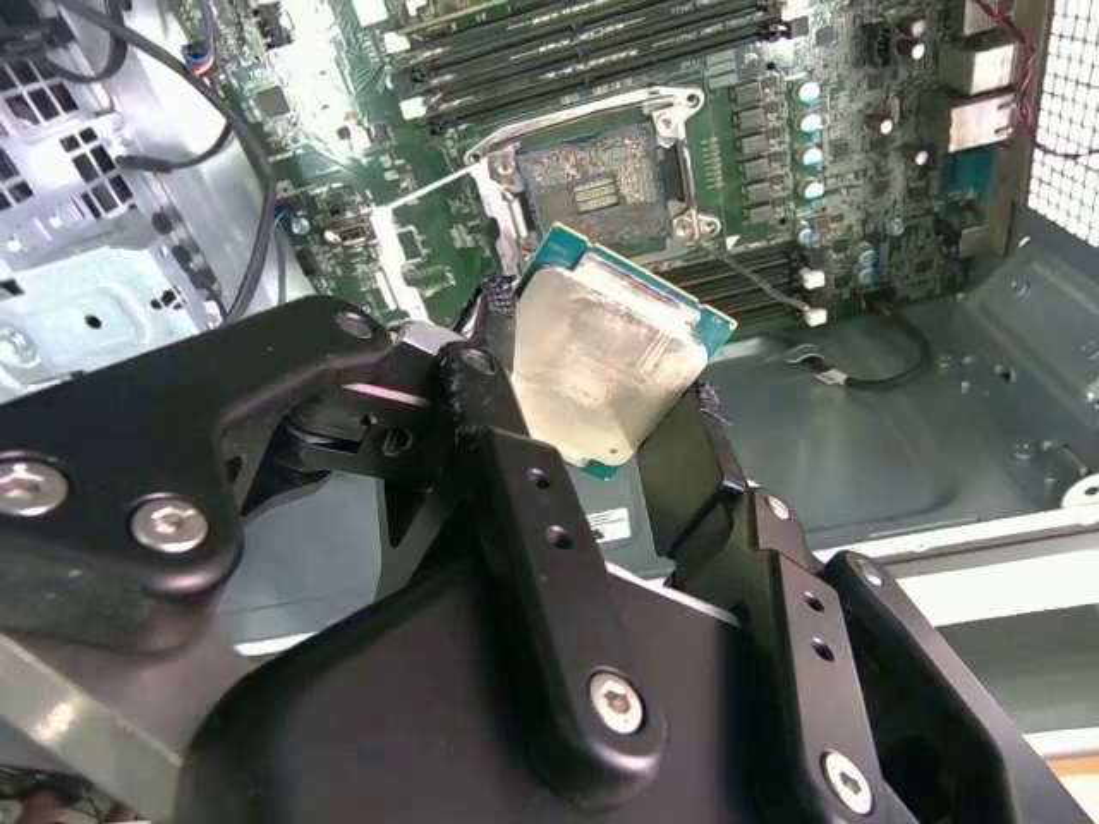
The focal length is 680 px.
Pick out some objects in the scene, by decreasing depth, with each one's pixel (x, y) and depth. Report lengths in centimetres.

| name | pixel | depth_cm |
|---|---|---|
| black cable | [825, 369] | 31.4 |
| black cable | [131, 162] | 30.2 |
| green motherboard | [421, 151] | 29.2 |
| black cable | [117, 52] | 26.0 |
| red wire | [1029, 119] | 24.8 |

